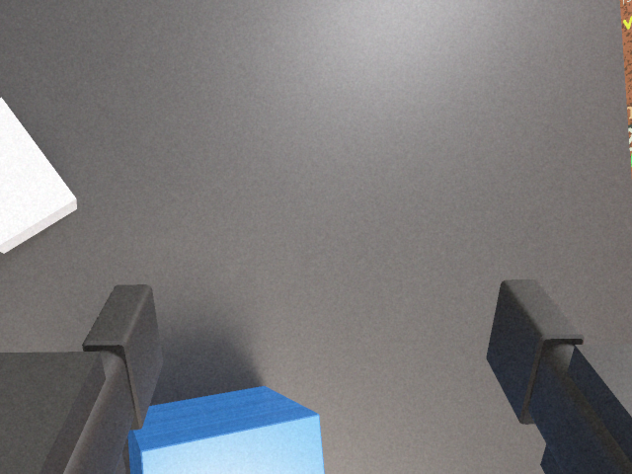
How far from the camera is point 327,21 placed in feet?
0.85

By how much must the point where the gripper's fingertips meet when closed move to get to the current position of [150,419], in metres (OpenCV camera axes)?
(-0.062, 0.049, 0.081)

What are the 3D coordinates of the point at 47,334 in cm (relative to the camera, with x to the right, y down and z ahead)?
(-10.3, 3.7, 19.4)

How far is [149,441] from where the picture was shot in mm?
159

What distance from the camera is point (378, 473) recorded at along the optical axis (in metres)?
0.25

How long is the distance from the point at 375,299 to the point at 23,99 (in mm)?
176

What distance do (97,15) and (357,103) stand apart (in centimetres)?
12.5

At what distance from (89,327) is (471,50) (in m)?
0.24

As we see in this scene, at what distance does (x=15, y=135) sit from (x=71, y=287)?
0.06 meters

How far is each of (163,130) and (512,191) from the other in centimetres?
19.3

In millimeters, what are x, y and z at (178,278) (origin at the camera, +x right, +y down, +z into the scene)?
(-58, 18, 217)

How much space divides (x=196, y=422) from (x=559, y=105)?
0.28 m

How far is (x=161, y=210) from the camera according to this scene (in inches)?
8.52

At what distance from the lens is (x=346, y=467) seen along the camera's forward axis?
24.0cm

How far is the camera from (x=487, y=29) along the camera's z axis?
30.2 centimetres

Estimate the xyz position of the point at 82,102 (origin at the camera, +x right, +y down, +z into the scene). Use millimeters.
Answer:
(-95, -55, 208)

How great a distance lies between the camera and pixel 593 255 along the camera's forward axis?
0.32m

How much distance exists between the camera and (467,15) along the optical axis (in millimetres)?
297

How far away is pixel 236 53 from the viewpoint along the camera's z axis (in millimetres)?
238
